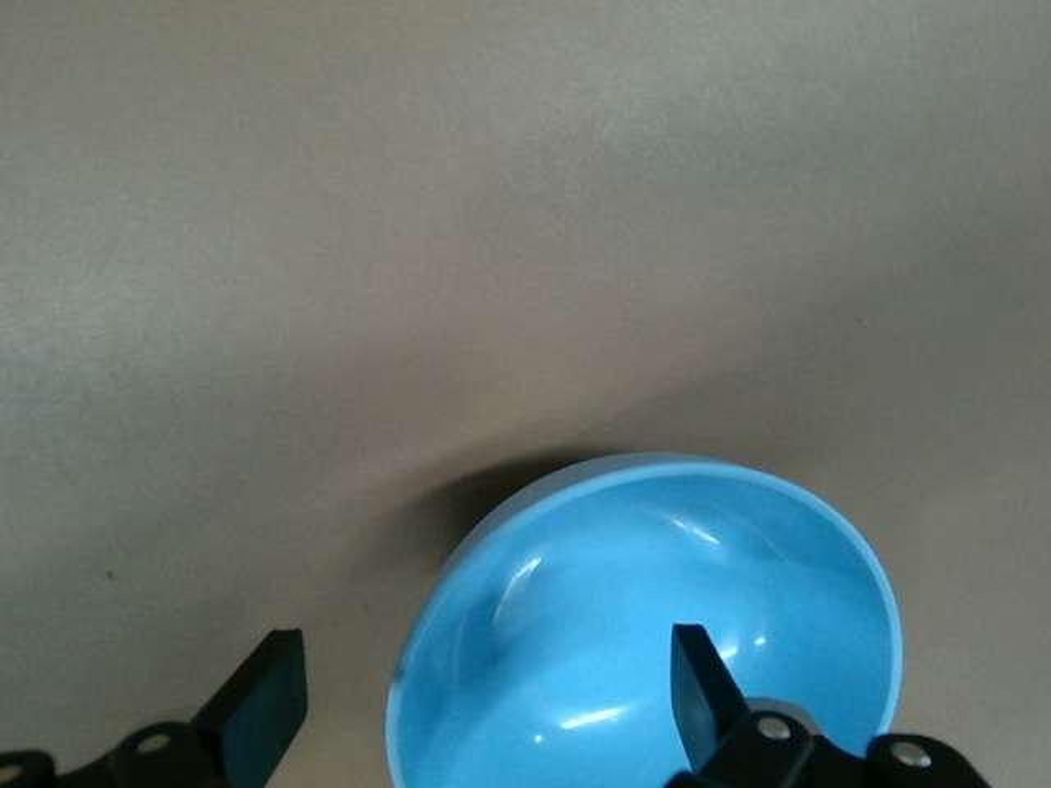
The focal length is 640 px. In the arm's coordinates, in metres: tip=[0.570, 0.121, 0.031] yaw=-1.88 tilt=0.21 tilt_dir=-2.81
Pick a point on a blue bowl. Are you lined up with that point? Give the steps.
Blue bowl: pixel (531, 685)
Where the gripper would land: (485, 596)
Gap right in the picture ≈ 0.013 m
Gap up in the picture ≈ -0.033 m
Picture right, in the arm's axes = (cos(yaw), sin(yaw)) = (cos(-1.88), sin(-1.88)) = (-0.304, -0.953)
Picture up, in the arm's axes = (-sin(yaw), cos(yaw)) = (0.953, -0.304)
Move = gap right × picture right + gap up × picture up = 0.013 × (-0.304, -0.953) + (-0.033) × (0.953, -0.304) = (-0.035, -0.002) m
New position = tip + move = (0.570, 0.121) + (-0.035, -0.002) = (0.535, 0.119) m
Distance to move = √((-0.035)² + (-0.002)²) = 0.035 m
Lined up (within 0.02 m)? 0.035 ≥ 0.02, so no
